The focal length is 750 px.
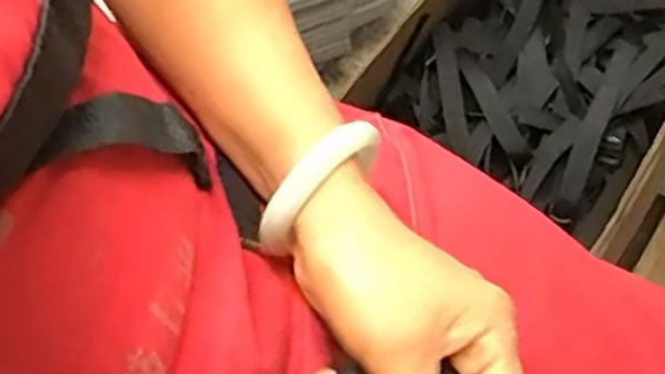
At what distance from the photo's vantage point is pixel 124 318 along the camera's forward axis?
0.828ft

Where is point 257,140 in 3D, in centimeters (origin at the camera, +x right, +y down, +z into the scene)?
(-3.1, -2.0, 32.7)

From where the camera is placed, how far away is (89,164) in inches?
9.85

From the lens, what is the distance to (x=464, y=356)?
29.3cm

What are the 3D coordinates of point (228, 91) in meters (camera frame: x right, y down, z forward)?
(-0.044, -0.041, 0.331)

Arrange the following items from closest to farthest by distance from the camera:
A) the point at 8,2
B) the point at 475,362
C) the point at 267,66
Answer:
1. the point at 8,2
2. the point at 475,362
3. the point at 267,66

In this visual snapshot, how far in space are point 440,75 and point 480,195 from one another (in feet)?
1.527

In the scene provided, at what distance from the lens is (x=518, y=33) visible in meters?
0.881

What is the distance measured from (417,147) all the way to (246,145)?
0.454 ft

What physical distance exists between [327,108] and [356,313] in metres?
0.093

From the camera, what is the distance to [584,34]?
2.878ft

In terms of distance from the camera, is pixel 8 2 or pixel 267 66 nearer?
pixel 8 2

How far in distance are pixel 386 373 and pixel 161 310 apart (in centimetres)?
8.3

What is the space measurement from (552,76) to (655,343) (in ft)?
1.625

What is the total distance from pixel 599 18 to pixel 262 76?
2.365ft

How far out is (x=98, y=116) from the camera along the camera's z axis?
0.252 metres

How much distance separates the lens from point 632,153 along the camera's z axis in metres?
0.817

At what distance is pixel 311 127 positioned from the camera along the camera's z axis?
319 millimetres

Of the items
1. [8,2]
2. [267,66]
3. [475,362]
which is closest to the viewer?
[8,2]

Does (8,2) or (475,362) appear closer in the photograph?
(8,2)

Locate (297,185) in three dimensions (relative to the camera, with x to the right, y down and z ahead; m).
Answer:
(-0.014, -0.001, 0.310)

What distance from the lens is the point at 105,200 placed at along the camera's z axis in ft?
0.837
